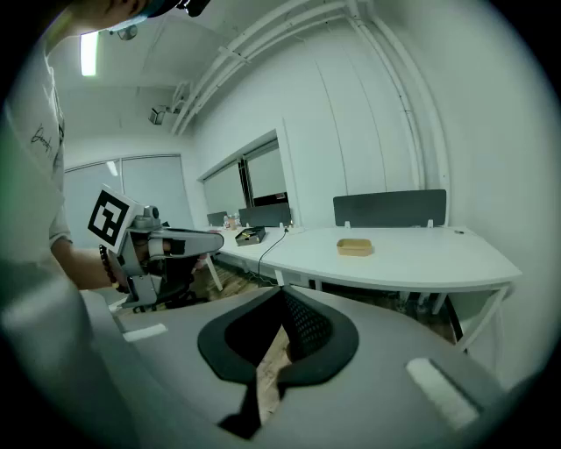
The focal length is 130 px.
i need the depth for the point at 318,243
Answer:
That's 82.0 centimeters.
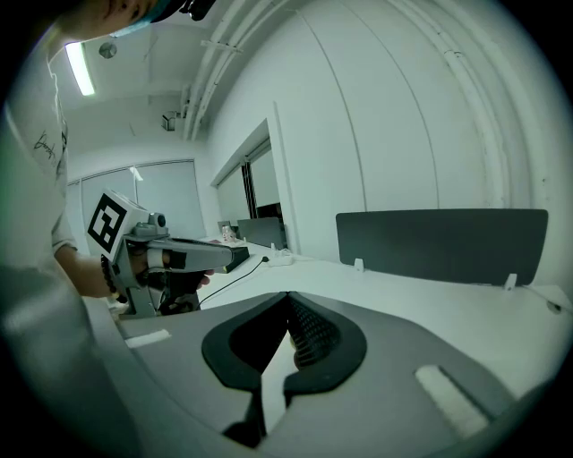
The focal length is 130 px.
i need the depth for the point at 387,171
Answer:
That's 45.9 centimeters.
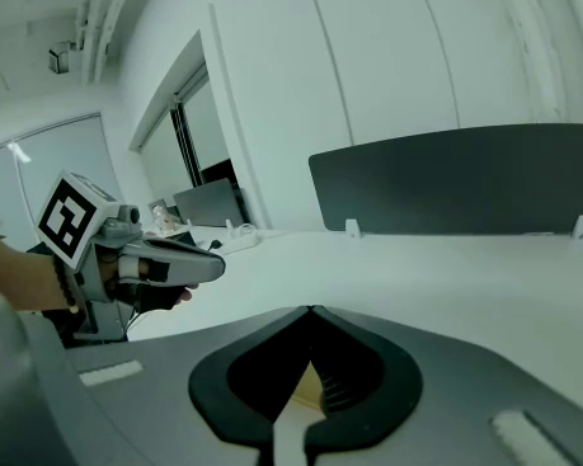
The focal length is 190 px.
i need the depth for the point at 266,285
Answer:
That's 46.5 centimeters.
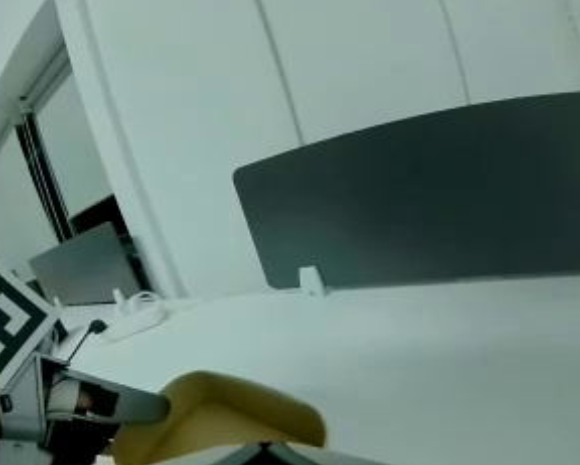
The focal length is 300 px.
i need the depth for the point at 59,389
Answer:
That's 15.5 centimeters.
